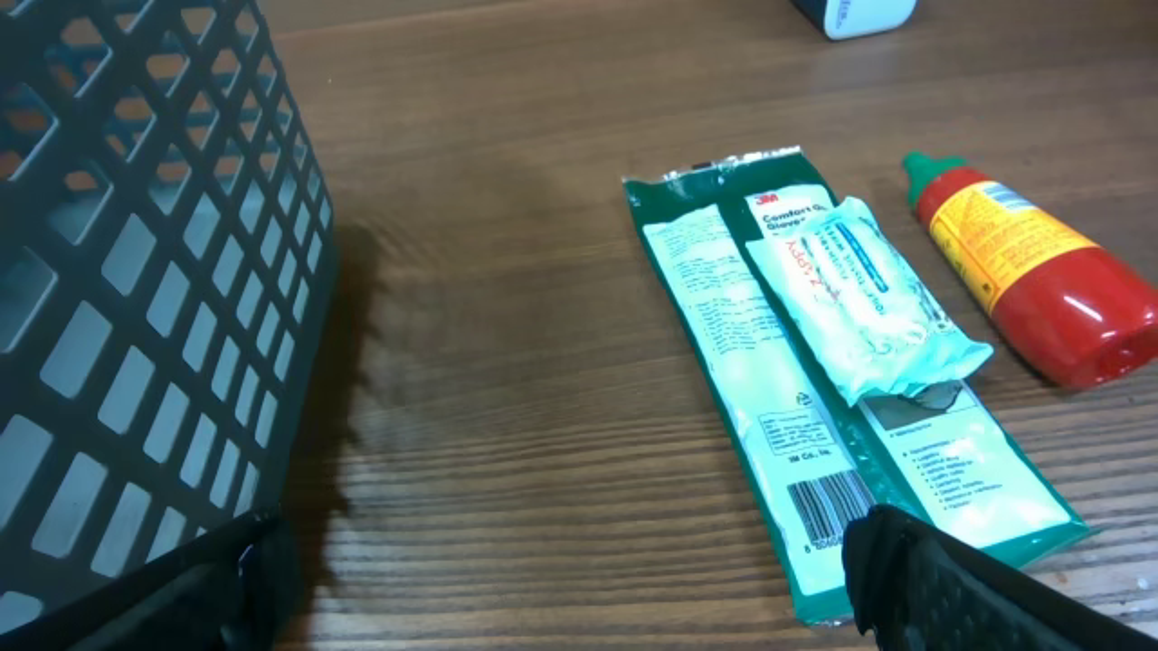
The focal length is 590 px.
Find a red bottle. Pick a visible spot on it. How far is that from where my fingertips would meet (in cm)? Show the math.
Where the fingertips would meet: pixel (575, 534), depth ≈ 9.5 cm
Red bottle: pixel (1068, 301), depth ≈ 28.1 cm
Ahead = object depth - fingertip depth = 28.1 - 9.5 = 18.6 cm
Right of the fingertips ≈ 23.7 cm
Down from the fingertips ≈ -4.7 cm
Straight-line distance = √(ahead² + right² + down²) = √(18.6² + 23.7² + (-4.7)²) = 30.5 cm
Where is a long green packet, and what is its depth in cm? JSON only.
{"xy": [918, 452], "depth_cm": 28.3}
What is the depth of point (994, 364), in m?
0.33
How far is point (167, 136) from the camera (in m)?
0.20
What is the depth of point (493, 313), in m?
0.37
